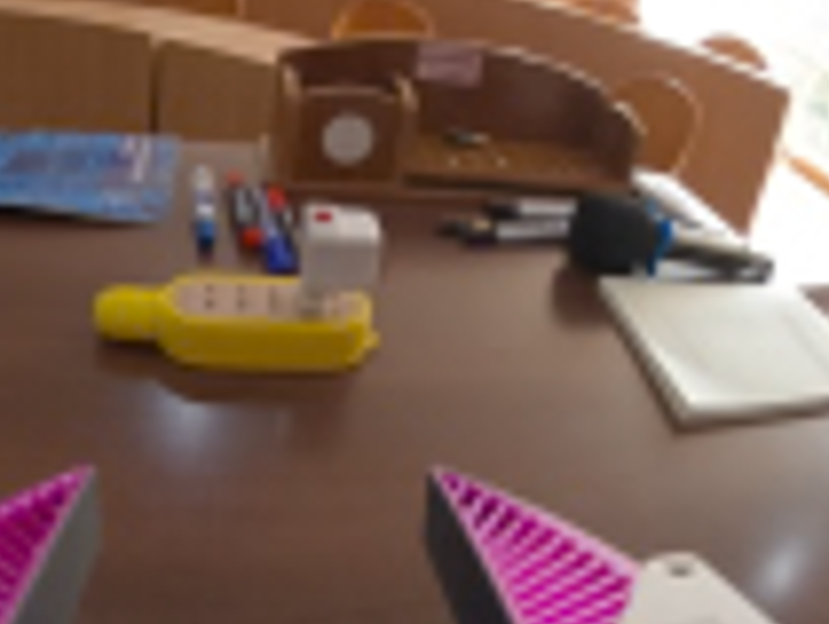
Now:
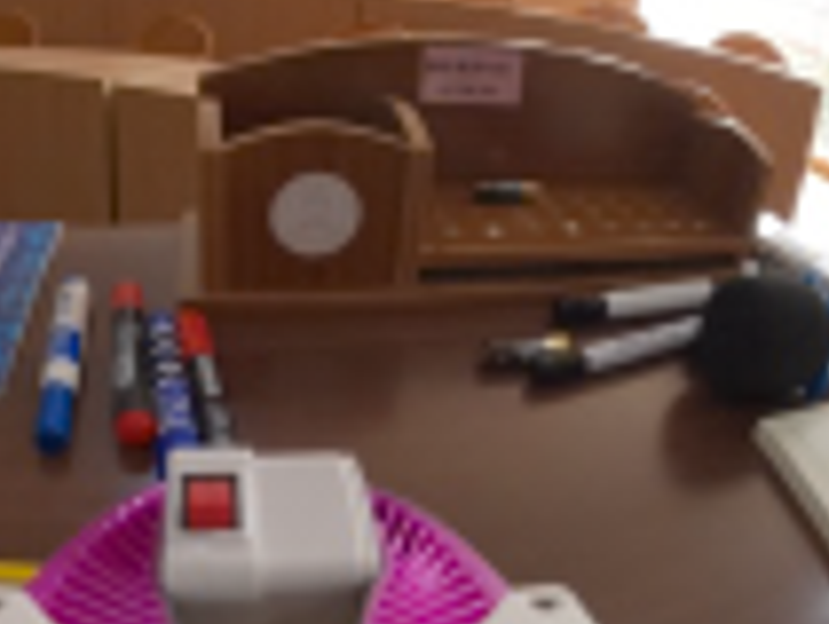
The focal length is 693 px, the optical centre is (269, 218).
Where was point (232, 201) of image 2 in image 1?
[302, 129]
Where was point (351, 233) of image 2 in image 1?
[367, 152]
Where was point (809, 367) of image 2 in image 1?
[637, 253]
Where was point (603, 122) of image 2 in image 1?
[535, 100]
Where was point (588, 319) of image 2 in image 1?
[505, 214]
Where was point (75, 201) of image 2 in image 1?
hidden
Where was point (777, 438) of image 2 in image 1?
[612, 291]
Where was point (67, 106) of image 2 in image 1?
[118, 55]
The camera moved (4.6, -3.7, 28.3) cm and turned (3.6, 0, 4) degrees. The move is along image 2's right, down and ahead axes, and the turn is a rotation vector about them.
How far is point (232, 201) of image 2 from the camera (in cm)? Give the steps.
In image 1: (302, 129)
Lens distortion: small
Without the rotation = (302, 129) rotated by (-3.6, 0, -4) degrees = (297, 171)
Parallax in x = 297 - 232 = 65 px
Pixels from centre = 297 - 269 = 28 px
Depth = (focal length * move right - pixels from centre * move ahead) / parallax = (693 * 4.6 - 28 * 28.3) / 65 = (3187.8 - 792.4) / 65 = 2395.4 / 65 = 36.9 cm
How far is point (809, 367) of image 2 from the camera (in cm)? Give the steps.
In image 1: (637, 253)
Lens distortion: too large to triangulate
Depth ~ 28.5 cm
